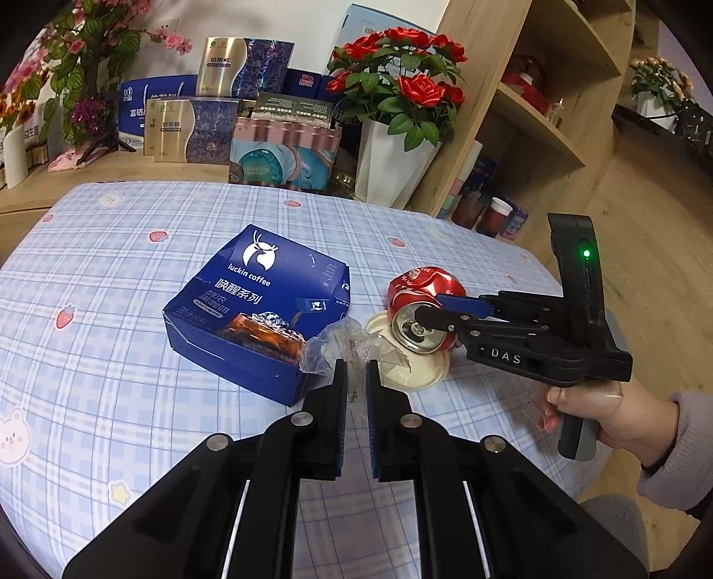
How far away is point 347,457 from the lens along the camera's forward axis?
175mm

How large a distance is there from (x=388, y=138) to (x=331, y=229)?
232 mm

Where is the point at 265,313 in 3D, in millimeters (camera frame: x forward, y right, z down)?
(229, -77, 15)

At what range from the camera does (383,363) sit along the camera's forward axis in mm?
159

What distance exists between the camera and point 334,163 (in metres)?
0.694

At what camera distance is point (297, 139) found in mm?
413

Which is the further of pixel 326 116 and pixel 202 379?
pixel 326 116

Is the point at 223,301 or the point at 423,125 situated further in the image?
the point at 423,125

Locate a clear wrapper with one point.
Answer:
(343, 343)

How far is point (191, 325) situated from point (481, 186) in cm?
96.4

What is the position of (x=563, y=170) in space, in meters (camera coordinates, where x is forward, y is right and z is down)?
(0.585, 0.632, -0.379)

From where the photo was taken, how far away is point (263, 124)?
1.262 ft

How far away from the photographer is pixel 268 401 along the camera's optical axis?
18.8cm

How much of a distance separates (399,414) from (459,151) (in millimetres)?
555

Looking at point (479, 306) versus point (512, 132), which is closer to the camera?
point (479, 306)

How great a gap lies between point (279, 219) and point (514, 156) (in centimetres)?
87.9

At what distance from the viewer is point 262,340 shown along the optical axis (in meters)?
0.198

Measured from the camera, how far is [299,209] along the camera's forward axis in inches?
16.50
